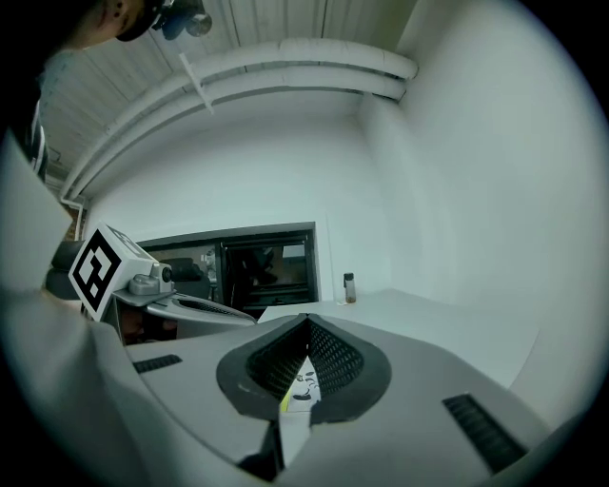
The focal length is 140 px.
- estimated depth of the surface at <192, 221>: 1.07 metres.
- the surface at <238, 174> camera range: 1.14 metres.
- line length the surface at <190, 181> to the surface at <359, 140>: 1.76 metres.
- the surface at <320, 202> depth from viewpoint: 1.13 metres.
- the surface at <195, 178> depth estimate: 1.12 metres.
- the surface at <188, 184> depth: 1.11 metres.
